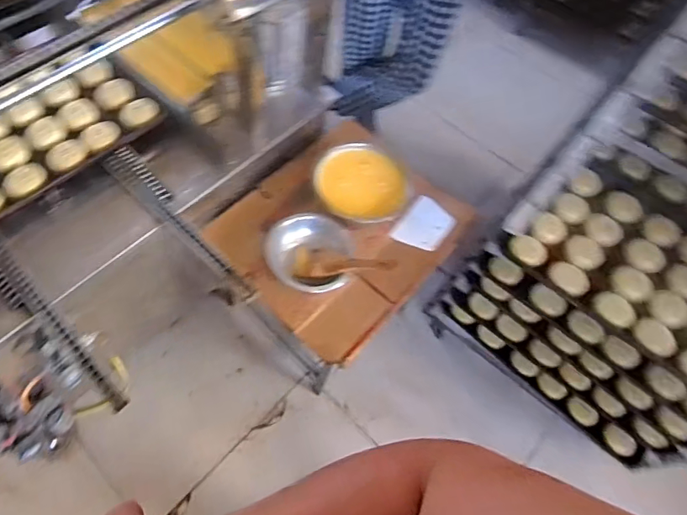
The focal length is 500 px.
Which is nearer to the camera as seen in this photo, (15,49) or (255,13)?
(255,13)

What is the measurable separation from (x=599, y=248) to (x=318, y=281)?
656 millimetres

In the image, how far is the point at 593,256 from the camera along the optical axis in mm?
1227

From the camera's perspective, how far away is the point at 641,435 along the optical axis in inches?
53.37

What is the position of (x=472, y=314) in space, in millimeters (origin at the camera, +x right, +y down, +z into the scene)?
(334, 149, 1442)

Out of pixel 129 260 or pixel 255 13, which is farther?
pixel 129 260

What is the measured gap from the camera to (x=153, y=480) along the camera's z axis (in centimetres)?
131.7

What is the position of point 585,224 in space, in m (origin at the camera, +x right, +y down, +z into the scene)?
(0.544, -0.083, 1.260)

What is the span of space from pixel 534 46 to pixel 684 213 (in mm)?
1518

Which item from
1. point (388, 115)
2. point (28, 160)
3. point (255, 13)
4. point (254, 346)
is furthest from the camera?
point (388, 115)

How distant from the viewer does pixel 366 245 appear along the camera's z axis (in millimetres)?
1137

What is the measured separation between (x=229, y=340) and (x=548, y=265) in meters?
0.88

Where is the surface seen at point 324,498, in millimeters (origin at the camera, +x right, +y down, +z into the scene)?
(-19, 181, 391)

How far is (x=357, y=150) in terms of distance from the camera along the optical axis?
3.857 feet

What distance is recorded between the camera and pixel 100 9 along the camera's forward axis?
44.41 inches

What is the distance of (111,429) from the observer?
4.285ft

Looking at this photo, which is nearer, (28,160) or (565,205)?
(28,160)

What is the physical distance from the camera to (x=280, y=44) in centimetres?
110.0

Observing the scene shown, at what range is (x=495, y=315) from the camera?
4.577ft

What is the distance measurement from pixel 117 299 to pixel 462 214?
97.3cm

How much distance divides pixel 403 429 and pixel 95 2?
1.43 m

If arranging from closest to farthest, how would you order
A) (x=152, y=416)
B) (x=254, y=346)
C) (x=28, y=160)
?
(x=28, y=160)
(x=152, y=416)
(x=254, y=346)

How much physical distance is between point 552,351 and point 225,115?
97.9 cm
